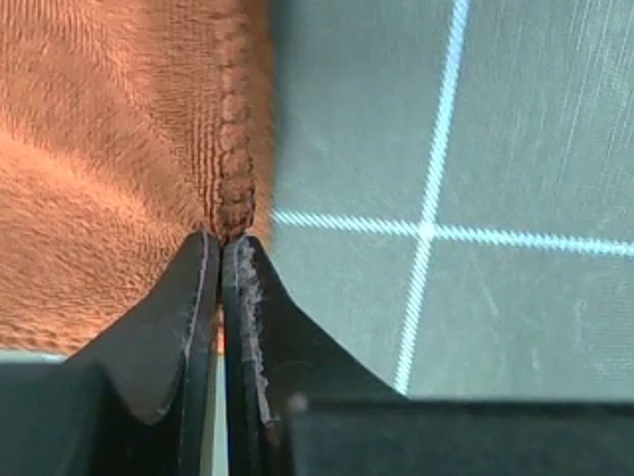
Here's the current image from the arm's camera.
greater camera distance (the spot at pixel (276, 219), the spot at pixel (113, 20)) ... the spot at pixel (276, 219)
the spot at pixel (113, 300) camera distance ... 19 centimeters
lens-to-spot at pixel (335, 94) distance ... 18 centimeters
